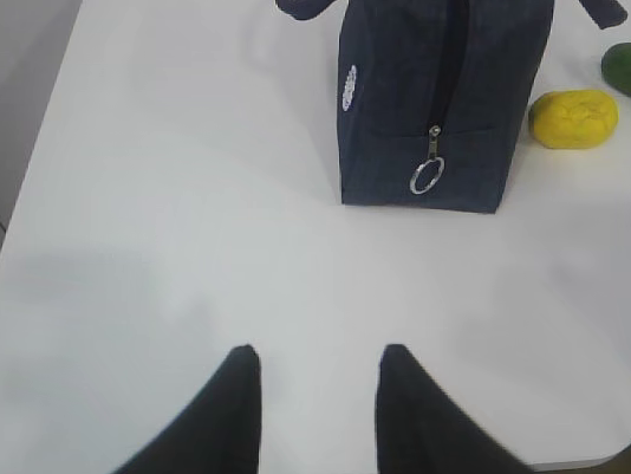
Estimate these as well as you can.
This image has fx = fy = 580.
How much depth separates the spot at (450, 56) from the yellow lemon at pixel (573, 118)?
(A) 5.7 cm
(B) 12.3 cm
(B)
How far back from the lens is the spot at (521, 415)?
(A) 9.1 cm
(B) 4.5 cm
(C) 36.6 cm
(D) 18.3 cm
(C)
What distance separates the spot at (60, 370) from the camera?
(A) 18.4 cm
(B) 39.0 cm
(B)
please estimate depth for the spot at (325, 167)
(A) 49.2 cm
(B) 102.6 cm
(A)
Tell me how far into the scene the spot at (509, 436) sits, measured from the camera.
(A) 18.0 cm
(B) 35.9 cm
(B)
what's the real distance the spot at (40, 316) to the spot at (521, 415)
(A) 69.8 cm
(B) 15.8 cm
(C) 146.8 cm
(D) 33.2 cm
(D)
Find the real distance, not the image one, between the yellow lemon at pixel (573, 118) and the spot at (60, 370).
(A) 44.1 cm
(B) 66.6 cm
(A)
